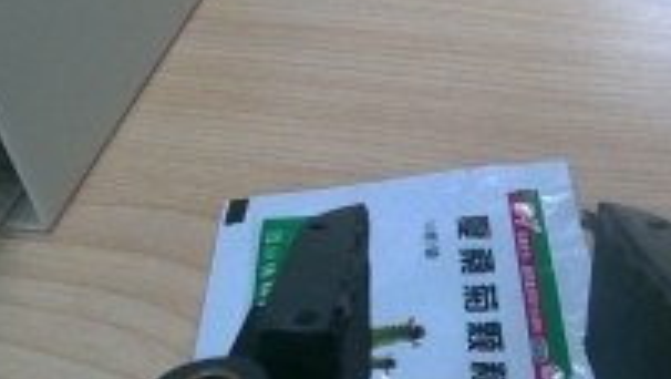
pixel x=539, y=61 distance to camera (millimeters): 199
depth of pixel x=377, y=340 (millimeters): 148
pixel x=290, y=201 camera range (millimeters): 182
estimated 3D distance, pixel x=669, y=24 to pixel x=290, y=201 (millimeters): 118
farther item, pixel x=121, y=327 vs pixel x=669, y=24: pixel x=669, y=24
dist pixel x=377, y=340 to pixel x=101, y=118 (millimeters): 105
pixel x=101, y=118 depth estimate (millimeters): 206
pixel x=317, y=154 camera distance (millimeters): 192
